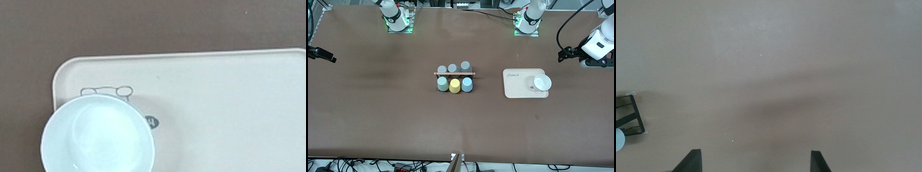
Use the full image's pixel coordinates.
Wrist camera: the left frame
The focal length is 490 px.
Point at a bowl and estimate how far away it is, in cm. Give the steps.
Position in the image: (98, 148)
Endpoints: (41, 150), (154, 150)
Span in pixels = 154 - 41 = 113 px
Actual span ≈ 12.0 cm
Depth = focal length · actual span / span in pixels = 490 · 12.0 / 113 = 52.0 cm
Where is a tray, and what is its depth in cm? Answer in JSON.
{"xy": [250, 118], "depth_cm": 55.9}
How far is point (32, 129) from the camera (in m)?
0.567
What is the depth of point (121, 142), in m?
0.550
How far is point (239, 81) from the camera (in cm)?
55.2
